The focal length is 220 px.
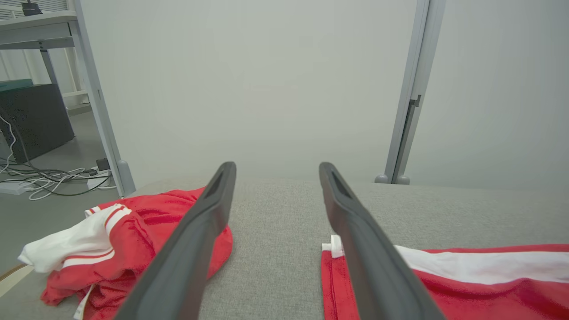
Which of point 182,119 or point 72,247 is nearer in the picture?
point 72,247

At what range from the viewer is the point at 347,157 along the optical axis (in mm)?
715

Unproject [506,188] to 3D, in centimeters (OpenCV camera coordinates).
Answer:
(73.1, 11.6, 68.1)

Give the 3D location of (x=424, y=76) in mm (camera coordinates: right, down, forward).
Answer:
(393, -214, 598)

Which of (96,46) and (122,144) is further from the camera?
(122,144)

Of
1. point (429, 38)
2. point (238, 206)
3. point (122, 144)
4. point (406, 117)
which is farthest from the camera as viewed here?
point (122, 144)

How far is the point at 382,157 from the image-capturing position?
0.700 metres

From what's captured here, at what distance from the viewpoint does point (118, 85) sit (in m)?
0.724

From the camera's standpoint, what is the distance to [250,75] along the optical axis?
65.8 cm

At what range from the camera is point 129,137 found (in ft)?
2.618

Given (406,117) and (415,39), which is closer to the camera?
(415,39)

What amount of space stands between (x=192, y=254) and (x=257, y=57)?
2.136ft

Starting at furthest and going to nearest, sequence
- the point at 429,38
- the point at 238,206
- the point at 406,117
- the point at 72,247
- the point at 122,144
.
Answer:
the point at 122,144 → the point at 406,117 → the point at 429,38 → the point at 238,206 → the point at 72,247

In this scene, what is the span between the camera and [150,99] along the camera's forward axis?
729 millimetres

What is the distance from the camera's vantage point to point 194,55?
65.6 cm

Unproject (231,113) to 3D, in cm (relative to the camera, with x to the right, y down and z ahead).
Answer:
(-17.2, -13.1, 70.9)

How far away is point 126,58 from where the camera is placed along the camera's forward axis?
2.251 ft

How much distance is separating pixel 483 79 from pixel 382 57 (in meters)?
0.287

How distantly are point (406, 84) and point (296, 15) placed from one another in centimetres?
36.1

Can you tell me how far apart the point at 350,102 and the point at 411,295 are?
647 mm

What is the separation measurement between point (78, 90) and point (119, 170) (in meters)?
2.696

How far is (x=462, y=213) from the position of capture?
334mm

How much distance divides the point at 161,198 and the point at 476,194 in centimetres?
54.3
